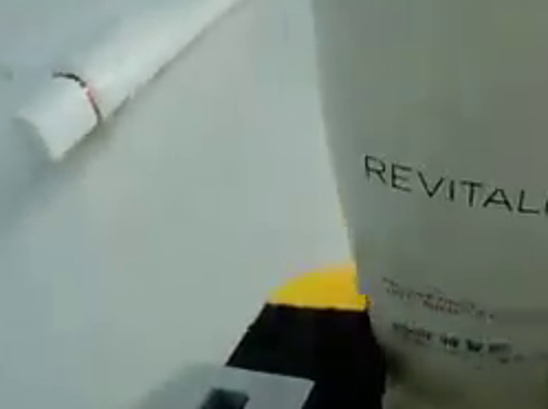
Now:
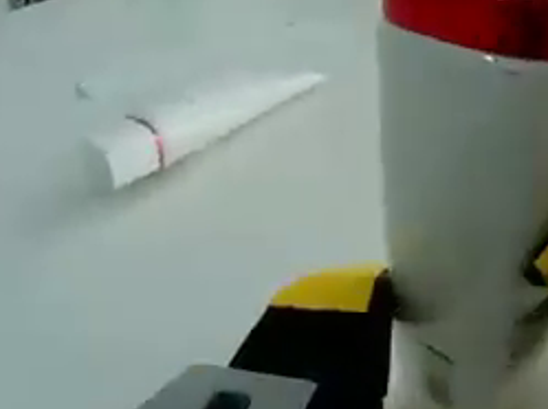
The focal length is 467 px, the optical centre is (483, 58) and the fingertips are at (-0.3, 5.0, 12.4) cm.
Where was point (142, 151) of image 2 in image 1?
[76, 112]
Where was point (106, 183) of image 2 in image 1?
[44, 158]
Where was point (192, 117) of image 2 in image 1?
[121, 59]
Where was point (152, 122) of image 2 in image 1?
[81, 73]
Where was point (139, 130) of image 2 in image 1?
[69, 87]
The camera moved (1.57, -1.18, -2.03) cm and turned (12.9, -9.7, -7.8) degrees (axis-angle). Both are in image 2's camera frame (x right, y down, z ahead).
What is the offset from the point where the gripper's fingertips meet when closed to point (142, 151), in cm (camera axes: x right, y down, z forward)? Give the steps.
Same point in image 1: (76, 112)
Lens distortion: too large to triangulate
Depth by eye ≈ 18.9 cm
Right of the camera ≈ -17.5 cm
Down from the camera ≈ 4.8 cm
Offset = (right, down, depth) - fingertips = (-17.5, 4.8, 18.9) - (-0.3, 5.0, 12.4) = (-17.2, -0.2, 6.5) cm
Between the fingers? no
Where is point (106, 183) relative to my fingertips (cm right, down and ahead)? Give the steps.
Same point in image 1: (44, 158)
Lens distortion: too large to triangulate
Depth by eye ≈ 18.7 cm
Right of the camera ≈ -20.7 cm
Down from the camera ≈ 6.8 cm
Offset = (right, down, depth) - fingertips = (-20.7, 6.8, 18.7) - (-0.3, 5.0, 12.4) = (-20.4, 1.8, 6.3) cm
Between the fingers? no
